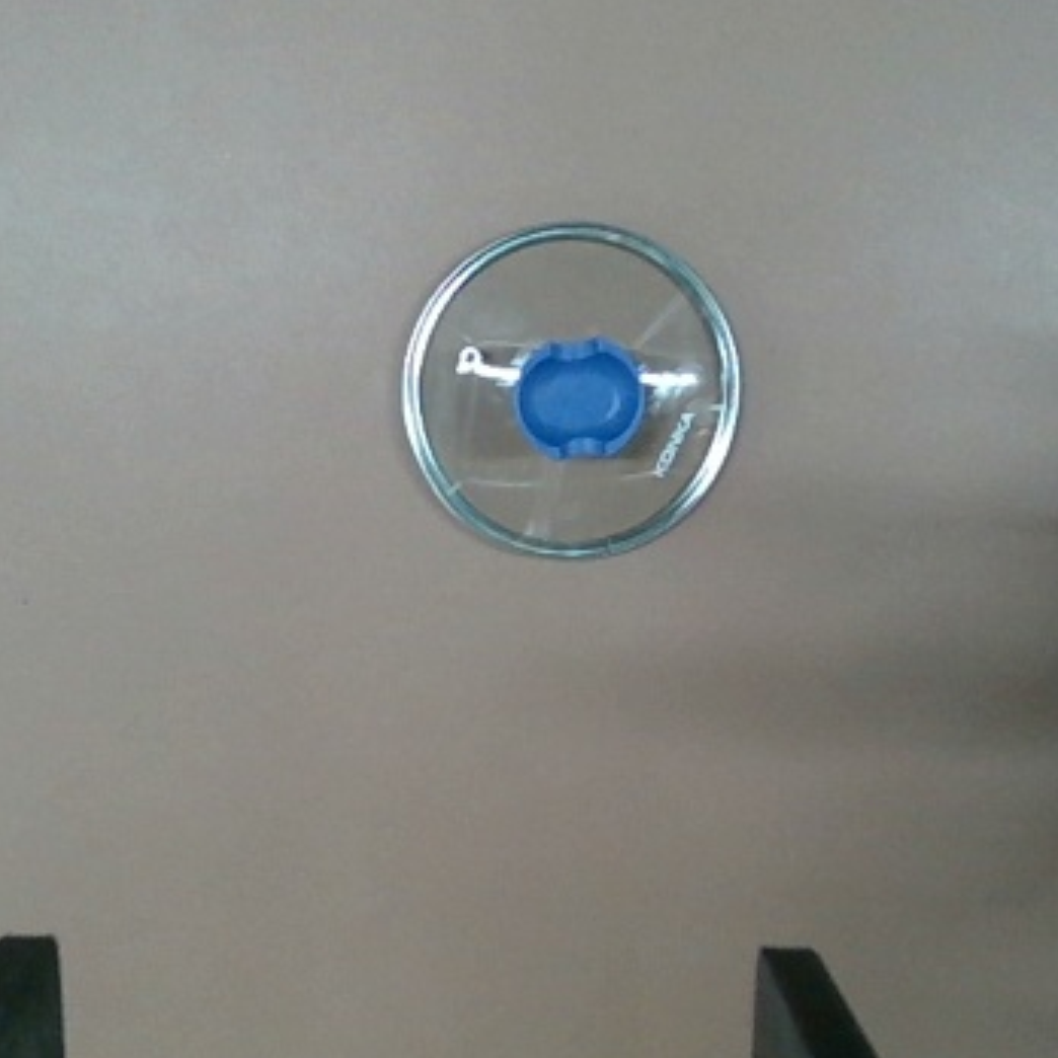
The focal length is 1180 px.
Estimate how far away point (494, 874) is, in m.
0.67
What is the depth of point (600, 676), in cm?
64.3
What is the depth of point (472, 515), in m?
0.62
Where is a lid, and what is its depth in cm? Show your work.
Position in the image: (573, 357)
Opposite edges: (402, 390), (737, 390)
Size in pixels = 737 - 402 = 335 px
Physical size ~ 17.3 cm
Depth = focal length * physical size / size in pixels = 1180 * 17.3 / 335 = 60.9 cm
